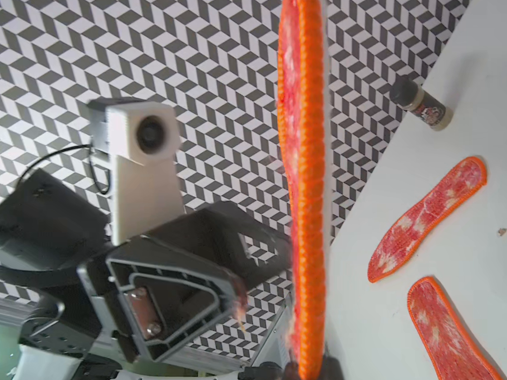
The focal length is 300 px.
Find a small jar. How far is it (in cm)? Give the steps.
Location: (416, 101)
Opposite edges: (394, 84), (448, 123)
Span in the image = sqrt((448 - 394)**2 + (123 - 84)**2) = 67 px
Physical span ~ 10.7 cm
Distance = focal length * physical span / span in the image = 300 * 10.7 / 67 = 47.9 cm
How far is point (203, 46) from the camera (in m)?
0.519
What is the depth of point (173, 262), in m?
0.166
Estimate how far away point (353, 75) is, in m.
0.599
